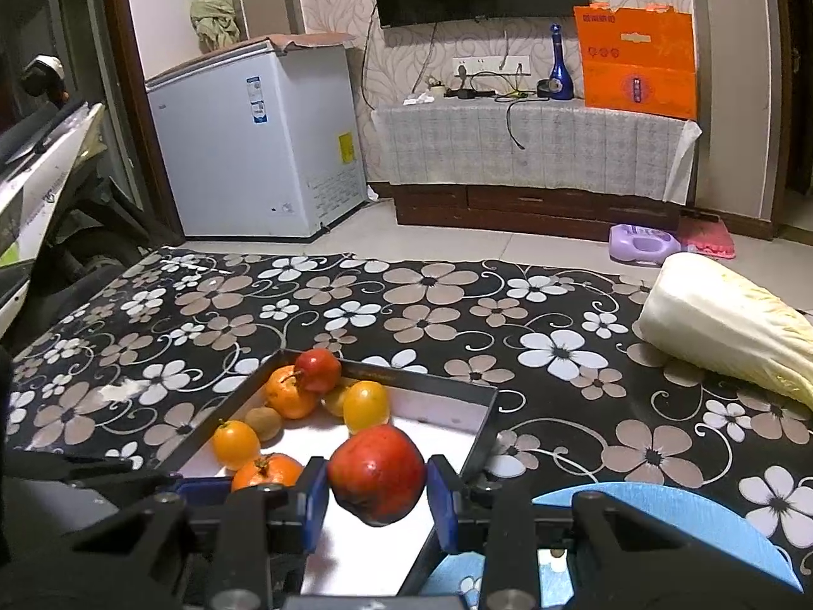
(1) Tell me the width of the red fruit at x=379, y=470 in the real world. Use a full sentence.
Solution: The red fruit at x=379, y=470 is approximately 0.028 metres in width.
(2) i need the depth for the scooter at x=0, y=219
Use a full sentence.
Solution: The depth of the scooter at x=0, y=219 is 0.804 metres.
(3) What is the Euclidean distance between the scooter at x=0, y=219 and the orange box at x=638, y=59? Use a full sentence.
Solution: The scooter at x=0, y=219 and the orange box at x=638, y=59 sit about 1.893 metres from each other.
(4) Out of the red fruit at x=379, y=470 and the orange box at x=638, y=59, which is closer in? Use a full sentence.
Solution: Of the two, the red fruit at x=379, y=470 and the orange box at x=638, y=59, the one nearest the camera is the red fruit.
